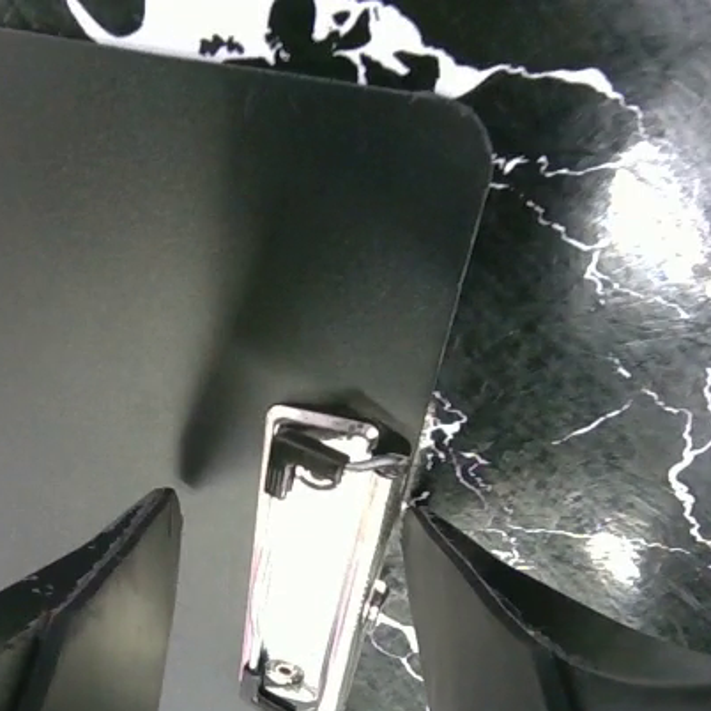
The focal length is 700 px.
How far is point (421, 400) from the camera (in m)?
0.132
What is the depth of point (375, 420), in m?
0.137
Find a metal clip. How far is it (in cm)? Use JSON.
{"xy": [335, 469], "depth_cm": 14.0}
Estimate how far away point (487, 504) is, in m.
0.144
